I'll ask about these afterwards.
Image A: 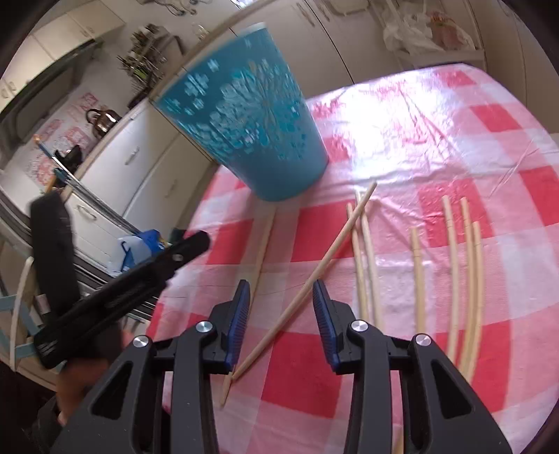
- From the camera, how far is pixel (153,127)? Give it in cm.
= 107.6
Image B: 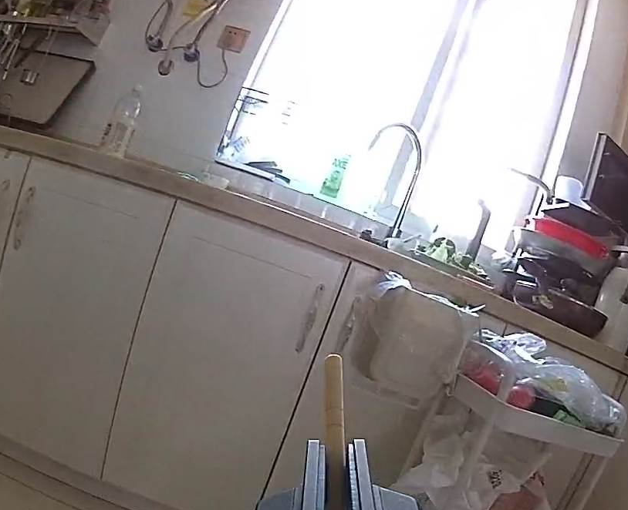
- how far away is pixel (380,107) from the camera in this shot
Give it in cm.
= 156.6
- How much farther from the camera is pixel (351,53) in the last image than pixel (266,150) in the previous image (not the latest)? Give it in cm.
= 138.7
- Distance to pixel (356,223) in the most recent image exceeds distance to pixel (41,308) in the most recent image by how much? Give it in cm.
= 56.2
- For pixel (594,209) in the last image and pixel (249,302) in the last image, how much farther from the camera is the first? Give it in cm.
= 32.2
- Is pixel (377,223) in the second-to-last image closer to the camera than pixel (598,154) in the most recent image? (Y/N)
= Y
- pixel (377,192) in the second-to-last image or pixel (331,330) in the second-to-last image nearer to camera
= pixel (331,330) in the second-to-last image
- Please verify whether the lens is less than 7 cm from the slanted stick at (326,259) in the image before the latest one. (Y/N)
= N
